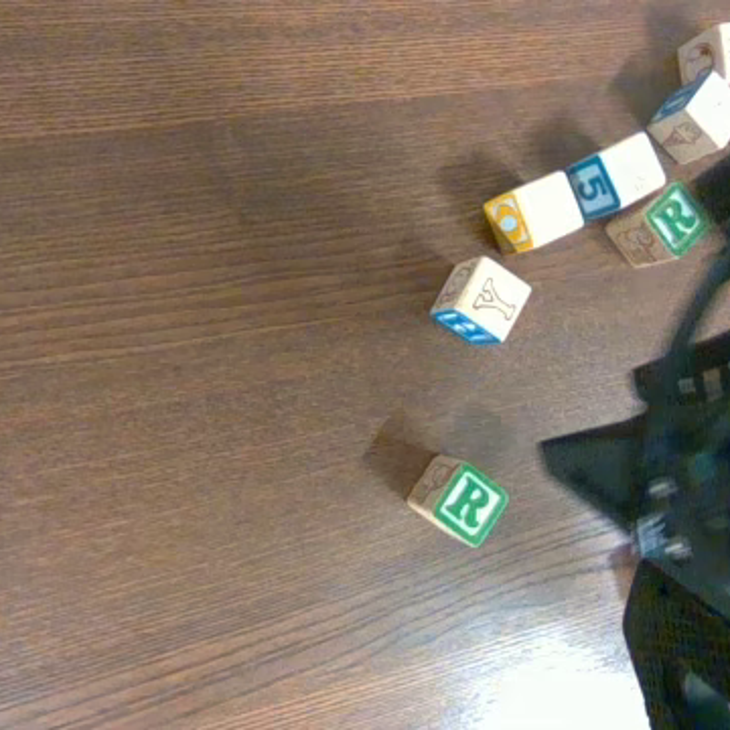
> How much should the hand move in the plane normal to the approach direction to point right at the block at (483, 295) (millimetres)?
Move 83 millimeters right and 34 millimeters down.
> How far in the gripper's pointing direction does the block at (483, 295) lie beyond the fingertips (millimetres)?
222 millimeters in the pointing direction.
